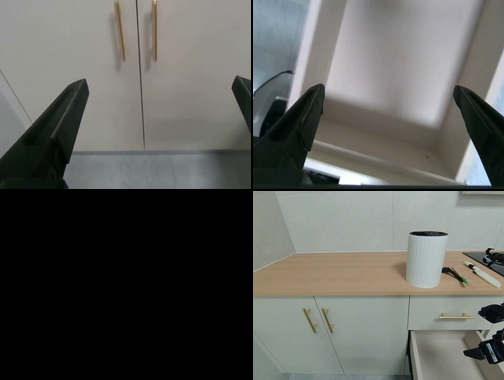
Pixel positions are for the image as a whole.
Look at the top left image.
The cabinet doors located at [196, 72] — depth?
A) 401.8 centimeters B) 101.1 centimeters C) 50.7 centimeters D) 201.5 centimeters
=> C
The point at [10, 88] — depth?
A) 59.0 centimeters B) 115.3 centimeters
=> A
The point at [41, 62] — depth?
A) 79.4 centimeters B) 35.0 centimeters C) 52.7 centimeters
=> C
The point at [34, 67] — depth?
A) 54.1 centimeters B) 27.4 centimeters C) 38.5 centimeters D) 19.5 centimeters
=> A
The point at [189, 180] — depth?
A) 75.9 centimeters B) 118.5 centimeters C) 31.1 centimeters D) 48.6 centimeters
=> A
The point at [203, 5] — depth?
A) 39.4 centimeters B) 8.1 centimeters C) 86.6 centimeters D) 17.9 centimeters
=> A
